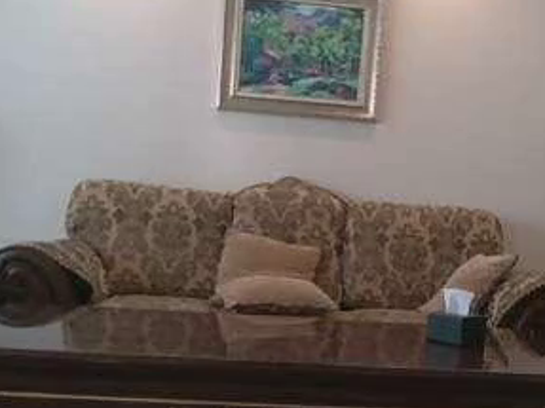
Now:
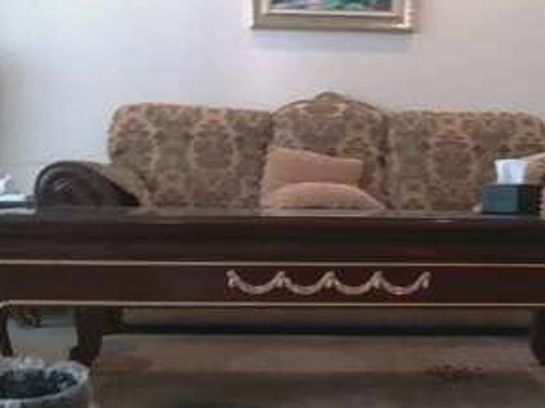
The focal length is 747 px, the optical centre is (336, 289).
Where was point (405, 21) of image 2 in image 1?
[369, 111]
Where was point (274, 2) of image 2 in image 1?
[241, 85]
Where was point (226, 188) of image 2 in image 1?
[183, 270]
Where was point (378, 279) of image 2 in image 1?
out of view
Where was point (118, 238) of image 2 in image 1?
[59, 372]
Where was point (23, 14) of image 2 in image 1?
out of view
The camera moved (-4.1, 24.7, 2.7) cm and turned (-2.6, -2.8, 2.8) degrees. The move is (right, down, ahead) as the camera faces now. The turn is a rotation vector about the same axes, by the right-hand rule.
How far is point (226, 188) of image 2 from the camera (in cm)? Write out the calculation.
Match in image 1: (183, 270)
Lens distortion: small
Corrected for the turn = (183, 270) rotated by (2.6, 2.8, -2.8) degrees = (219, 243)
Shift in y = 243 - 188 = 55 px
Pixels from centre = 243 - 289 = -46 px
Depth = (focal length × move down - pixels from centre × move ahead) / shift = (747 × 24.7 - (-46) × 2.7) / 55 = (18450.9 - (-124.2)) / 55 = 18575.1 / 55 = 337.7 cm
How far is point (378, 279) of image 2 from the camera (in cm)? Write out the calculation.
Match in image 1: out of view, so can't triangulate
Depth by eye ≈ 168.8 cm
